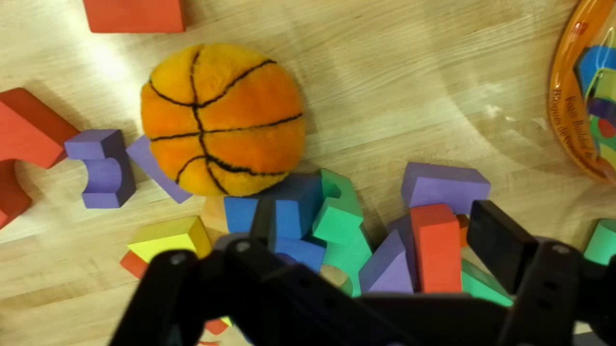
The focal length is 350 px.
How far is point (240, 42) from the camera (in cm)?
33.4
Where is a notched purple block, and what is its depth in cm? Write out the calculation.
Location: (108, 173)
Opposite edges: (90, 130), (113, 208)
Apparent span = √((113 − 90)² + (208 − 130)²) = 81 px
Physical span ≈ 8.3 cm
Distance from the camera = focal length × physical span ÷ apparent span = 350 × 8.3 ÷ 81 = 35.9 cm
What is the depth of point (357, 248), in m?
0.387
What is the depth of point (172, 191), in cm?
35.3
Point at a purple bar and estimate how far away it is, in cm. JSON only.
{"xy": [445, 190], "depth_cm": 35.6}
